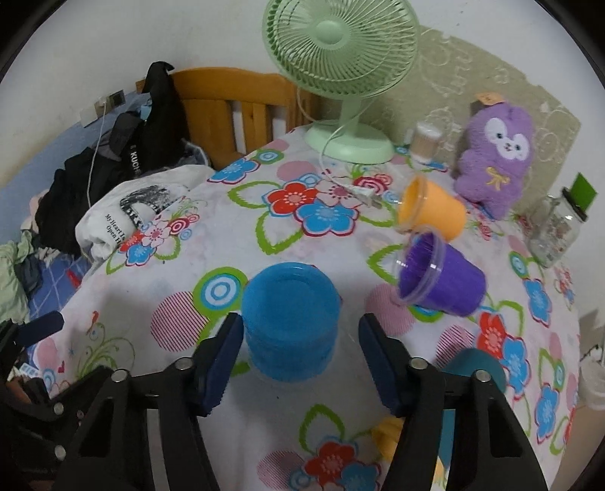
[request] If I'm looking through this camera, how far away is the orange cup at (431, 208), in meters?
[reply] 0.213 meters
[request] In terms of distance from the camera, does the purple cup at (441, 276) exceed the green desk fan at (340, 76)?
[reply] no
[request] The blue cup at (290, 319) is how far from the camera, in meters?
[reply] 0.120 meters
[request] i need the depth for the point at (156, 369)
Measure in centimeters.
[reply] 15.8 centimeters
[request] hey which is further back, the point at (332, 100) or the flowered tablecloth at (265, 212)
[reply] the point at (332, 100)
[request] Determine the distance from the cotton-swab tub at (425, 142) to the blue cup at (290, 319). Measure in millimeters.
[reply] 425 millimeters
